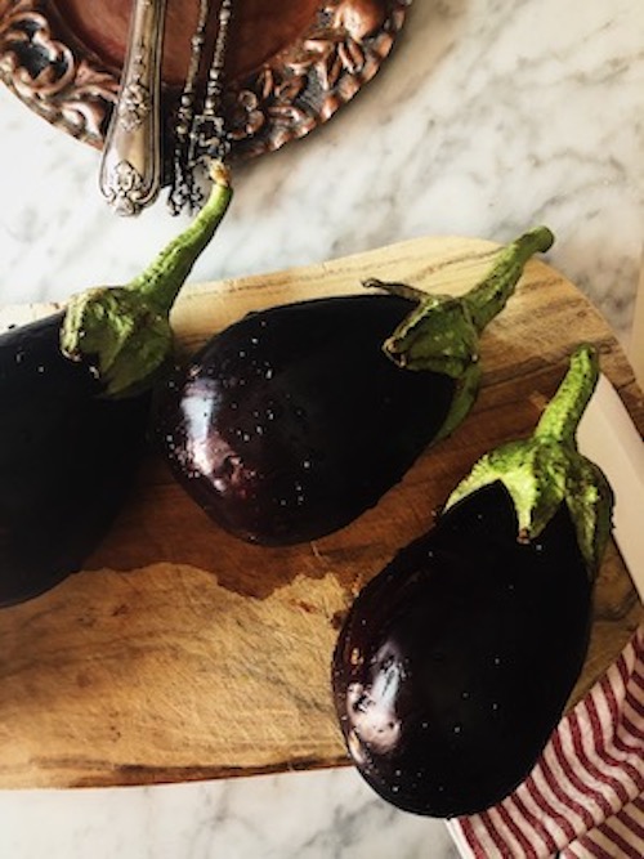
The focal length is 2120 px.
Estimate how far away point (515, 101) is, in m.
0.988
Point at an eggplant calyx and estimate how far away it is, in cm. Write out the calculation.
Location: (141, 307)
Opposite edges: (94, 371), (228, 175)
Size in the image = √((228 - 94)² + (371 - 175)²) = 237 px
Real size ≈ 9.8 cm
Depth = focal length × real size / size in the image = 2120 × 9.8 / 237 = 87.7 cm
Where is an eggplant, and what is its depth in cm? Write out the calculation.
Location: (478, 623)
Opposite edges: (397, 805), (594, 353)
Size in the image = √((594 - 397)² + (805 - 353)²) = 493 px
Real size ≈ 19.2 cm
Depth = focal length × real size / size in the image = 2120 × 19.2 / 493 = 82.6 cm
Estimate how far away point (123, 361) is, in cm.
86.9
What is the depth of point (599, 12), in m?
0.983
